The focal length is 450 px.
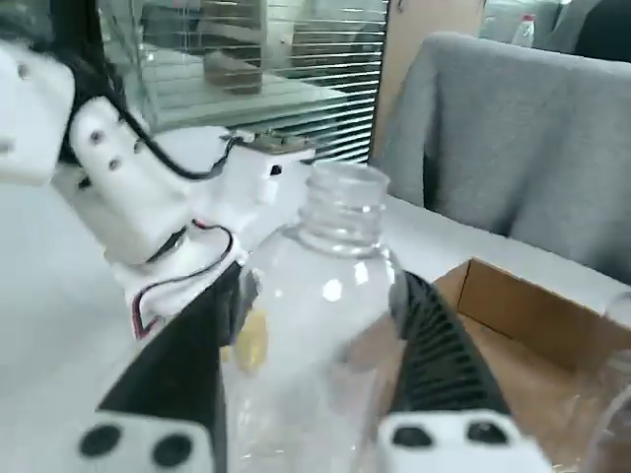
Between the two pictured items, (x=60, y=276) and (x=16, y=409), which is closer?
(x=16, y=409)

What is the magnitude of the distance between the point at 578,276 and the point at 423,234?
0.161 meters

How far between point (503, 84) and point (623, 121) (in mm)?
119

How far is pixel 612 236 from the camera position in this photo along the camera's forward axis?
0.438 metres

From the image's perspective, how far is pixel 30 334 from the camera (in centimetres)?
33.1

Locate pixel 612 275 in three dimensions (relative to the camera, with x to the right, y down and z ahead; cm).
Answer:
(30.9, 4.6, 45.7)

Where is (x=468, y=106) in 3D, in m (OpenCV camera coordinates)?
(0.178, -0.138, 0.503)

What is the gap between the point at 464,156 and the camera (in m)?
0.520

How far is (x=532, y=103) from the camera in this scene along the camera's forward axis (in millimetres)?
453

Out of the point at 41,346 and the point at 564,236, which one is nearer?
the point at 41,346

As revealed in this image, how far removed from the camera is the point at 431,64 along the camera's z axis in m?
0.527

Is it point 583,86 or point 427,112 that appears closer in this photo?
point 583,86

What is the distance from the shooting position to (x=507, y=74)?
18.34 inches

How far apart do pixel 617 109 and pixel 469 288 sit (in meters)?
0.214

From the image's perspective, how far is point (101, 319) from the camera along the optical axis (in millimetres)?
352

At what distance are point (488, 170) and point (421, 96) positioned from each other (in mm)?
122

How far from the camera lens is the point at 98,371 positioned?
30.2cm

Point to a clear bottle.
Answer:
(330, 306)
